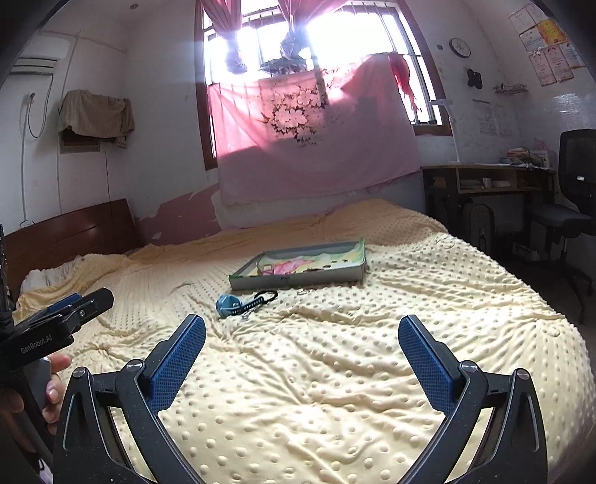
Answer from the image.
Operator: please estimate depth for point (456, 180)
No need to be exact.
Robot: 0.94 m
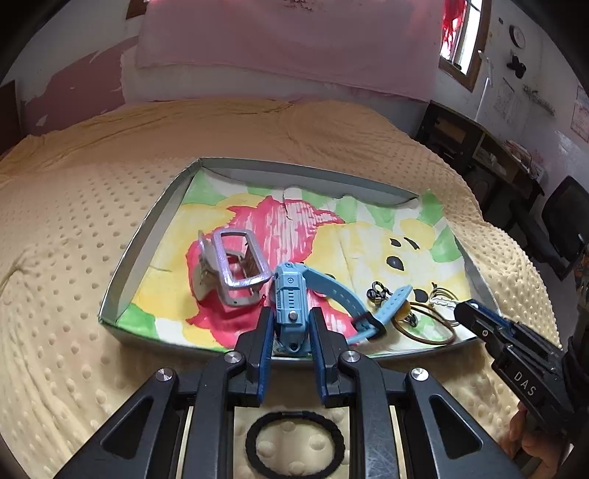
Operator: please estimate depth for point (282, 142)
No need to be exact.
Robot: 0.57 m
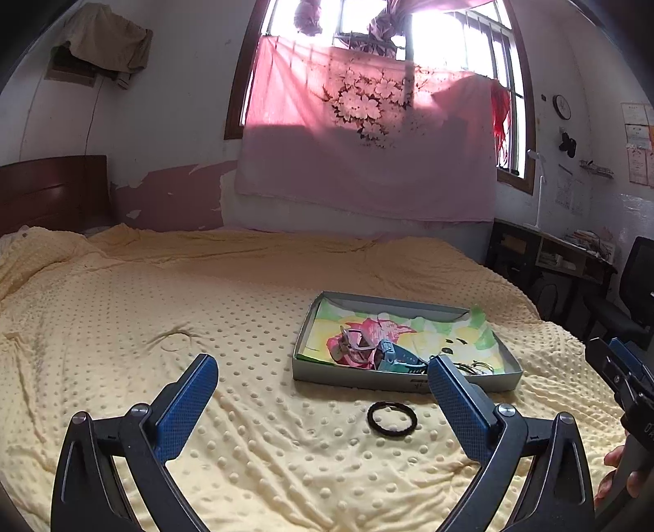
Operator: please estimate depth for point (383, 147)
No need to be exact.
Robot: 1.05 m
